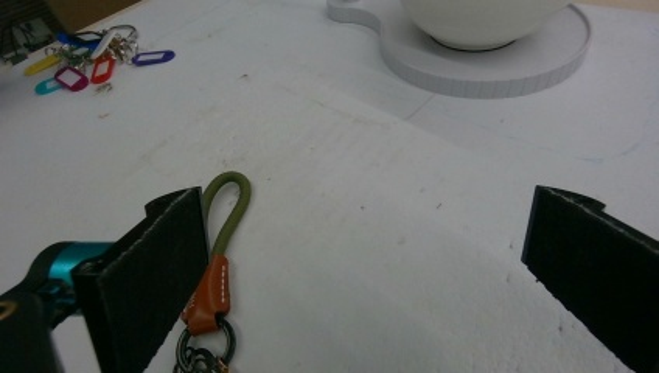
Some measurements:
(1) From where this photo was taken, how far away is the strap @ (227, 209)?
Solution: around 8.6 inches
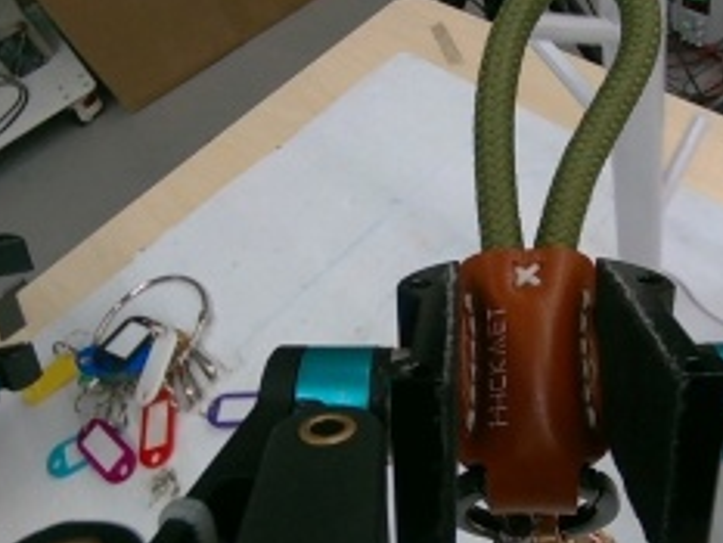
(2) From where this photo was taken, how far away is pixel (404, 408)?
Solution: around 2.9 inches
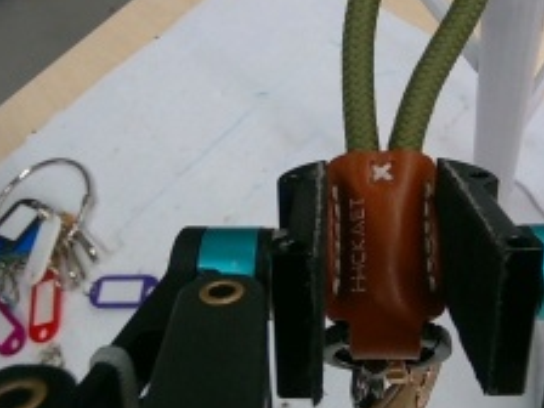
(3) From where this photo was taken, how far away is the brown leather key fob @ (377, 287)?
Solution: around 3.4 inches
